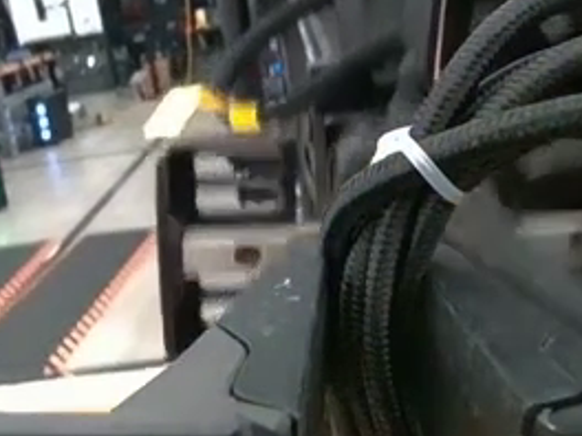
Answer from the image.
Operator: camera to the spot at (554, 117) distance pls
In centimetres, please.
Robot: That's 8.9 cm.
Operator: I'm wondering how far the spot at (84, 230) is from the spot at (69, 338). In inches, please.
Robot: ~49.6 in
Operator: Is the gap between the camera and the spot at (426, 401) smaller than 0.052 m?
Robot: No
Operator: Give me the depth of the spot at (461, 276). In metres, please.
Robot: Depth: 0.089 m.
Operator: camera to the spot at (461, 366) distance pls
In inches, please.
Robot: 2.9 in, roughly.
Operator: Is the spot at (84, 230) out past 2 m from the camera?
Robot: Yes
